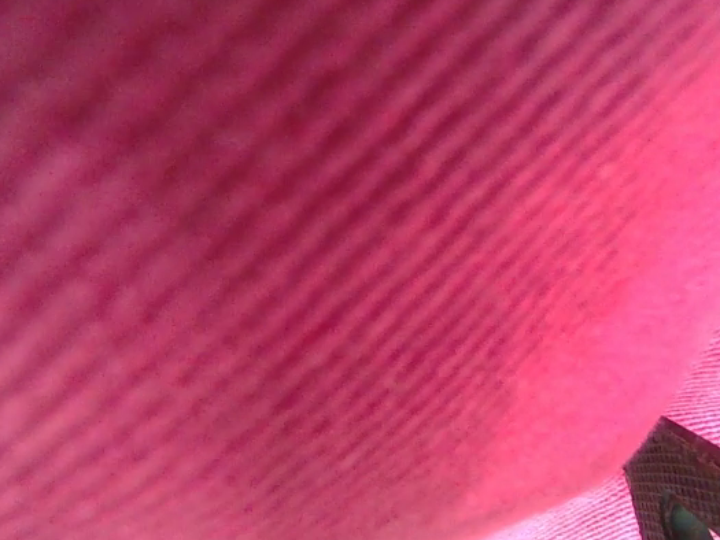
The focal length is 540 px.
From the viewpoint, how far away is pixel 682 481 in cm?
7.9

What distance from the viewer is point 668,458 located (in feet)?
0.270

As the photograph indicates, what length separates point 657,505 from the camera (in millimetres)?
85

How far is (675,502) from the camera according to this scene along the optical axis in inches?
3.20

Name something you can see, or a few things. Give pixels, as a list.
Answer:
- long pants [335, 229]
